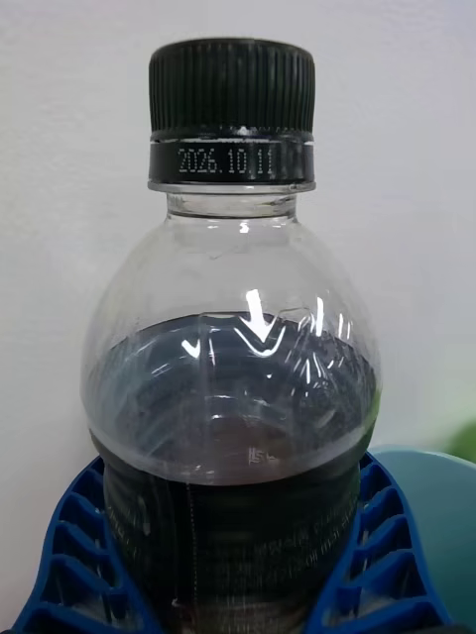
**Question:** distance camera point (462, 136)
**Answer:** Approx. 21.0 cm.

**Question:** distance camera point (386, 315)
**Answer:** Approx. 23.9 cm.

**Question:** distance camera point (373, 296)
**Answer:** Approx. 22.8 cm.

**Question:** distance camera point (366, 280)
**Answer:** Approx. 22.0 cm.

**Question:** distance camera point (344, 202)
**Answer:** Approx. 19.4 cm.

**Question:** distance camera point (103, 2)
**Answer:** Approx. 13.9 cm.

